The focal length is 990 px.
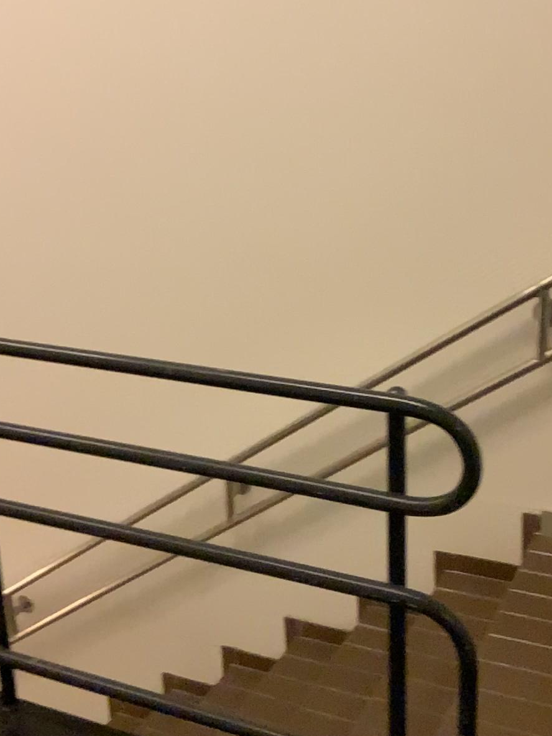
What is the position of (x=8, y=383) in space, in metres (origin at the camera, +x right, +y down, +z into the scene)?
(-0.92, 0.05, 3.50)

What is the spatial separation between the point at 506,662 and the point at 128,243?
1.77 m

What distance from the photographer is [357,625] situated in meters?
3.19

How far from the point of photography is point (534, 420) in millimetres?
2822

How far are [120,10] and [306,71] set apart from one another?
0.65 metres

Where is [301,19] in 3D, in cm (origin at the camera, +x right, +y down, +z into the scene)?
(7, -98, 274)

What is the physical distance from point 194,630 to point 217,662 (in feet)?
0.48

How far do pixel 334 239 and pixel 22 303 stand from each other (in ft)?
4.18

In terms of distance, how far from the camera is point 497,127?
102 inches

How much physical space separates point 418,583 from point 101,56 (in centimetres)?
191

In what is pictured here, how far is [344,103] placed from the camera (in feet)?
9.08

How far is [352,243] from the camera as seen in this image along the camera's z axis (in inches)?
114

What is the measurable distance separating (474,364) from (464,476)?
0.82 m

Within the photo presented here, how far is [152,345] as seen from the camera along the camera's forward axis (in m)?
3.38

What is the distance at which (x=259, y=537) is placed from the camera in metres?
3.31

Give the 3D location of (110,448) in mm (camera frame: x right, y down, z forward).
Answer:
(-294, 143, 1804)

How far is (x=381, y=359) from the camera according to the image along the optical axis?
9.81 feet

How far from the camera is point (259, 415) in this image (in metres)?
3.34
